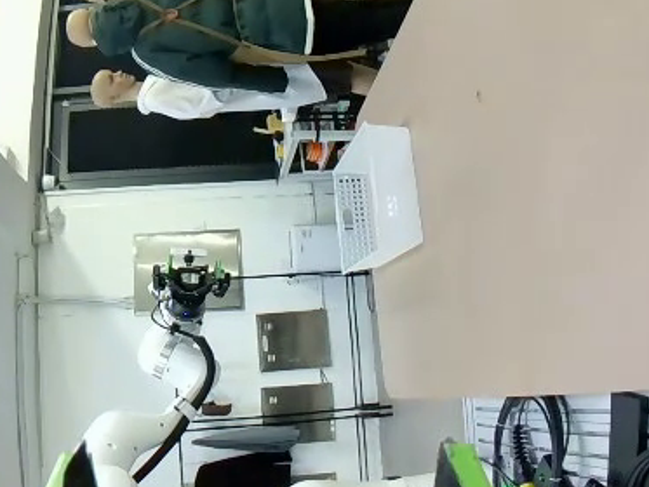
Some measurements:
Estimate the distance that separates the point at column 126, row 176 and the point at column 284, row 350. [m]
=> 1.67 m
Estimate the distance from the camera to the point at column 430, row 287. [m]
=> 0.96 m
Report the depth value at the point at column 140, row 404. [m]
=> 3.85 m
